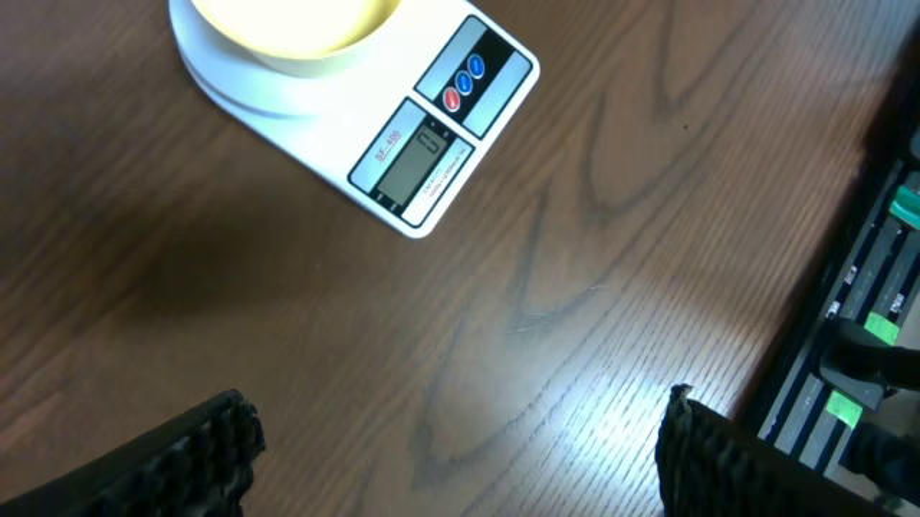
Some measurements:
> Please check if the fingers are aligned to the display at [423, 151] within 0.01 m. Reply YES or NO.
NO
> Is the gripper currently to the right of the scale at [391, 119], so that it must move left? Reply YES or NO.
YES
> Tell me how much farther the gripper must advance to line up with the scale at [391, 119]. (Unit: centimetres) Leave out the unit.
23.4
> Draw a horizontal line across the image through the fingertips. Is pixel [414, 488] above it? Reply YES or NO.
NO
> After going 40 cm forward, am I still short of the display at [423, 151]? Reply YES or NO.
NO
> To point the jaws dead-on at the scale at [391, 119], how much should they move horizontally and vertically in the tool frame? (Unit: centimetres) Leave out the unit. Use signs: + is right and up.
[-4.5, 2.1]
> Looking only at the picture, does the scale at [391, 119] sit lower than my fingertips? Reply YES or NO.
NO
